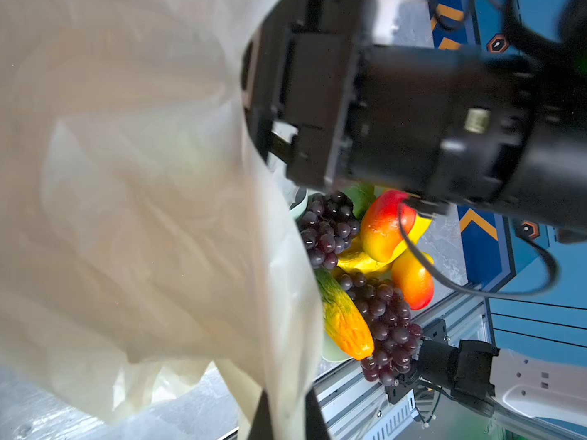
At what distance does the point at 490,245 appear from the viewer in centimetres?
68.5

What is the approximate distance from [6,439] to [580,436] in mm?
934

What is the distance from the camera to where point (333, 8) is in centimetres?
8.1

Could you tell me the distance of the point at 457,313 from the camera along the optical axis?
2.077ft

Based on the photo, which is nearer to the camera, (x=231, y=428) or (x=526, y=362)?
(x=231, y=428)

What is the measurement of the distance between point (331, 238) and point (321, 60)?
21.9 cm

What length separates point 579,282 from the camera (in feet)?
1.885

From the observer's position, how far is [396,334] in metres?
0.331

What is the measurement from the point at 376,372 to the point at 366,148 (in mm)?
302

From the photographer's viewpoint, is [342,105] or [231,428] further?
[231,428]

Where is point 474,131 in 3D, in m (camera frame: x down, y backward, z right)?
(-0.027, -0.089, 0.058)

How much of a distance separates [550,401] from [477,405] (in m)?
0.100

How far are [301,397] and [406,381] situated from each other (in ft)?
1.619

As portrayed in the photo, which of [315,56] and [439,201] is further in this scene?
[439,201]

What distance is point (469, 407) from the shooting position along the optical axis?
0.414 metres

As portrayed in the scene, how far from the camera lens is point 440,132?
0.092m

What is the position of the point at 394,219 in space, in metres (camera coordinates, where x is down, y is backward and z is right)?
(-0.001, -0.313, 0.111)

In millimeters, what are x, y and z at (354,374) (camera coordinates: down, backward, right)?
(214, -428, 90)

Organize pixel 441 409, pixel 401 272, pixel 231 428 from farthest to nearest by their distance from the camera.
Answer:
pixel 441 409 > pixel 401 272 > pixel 231 428

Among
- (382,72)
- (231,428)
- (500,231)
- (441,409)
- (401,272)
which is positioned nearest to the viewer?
(382,72)

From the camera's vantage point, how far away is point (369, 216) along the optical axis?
32.5 cm

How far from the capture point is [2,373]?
0.207 meters

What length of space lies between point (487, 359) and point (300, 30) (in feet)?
1.571
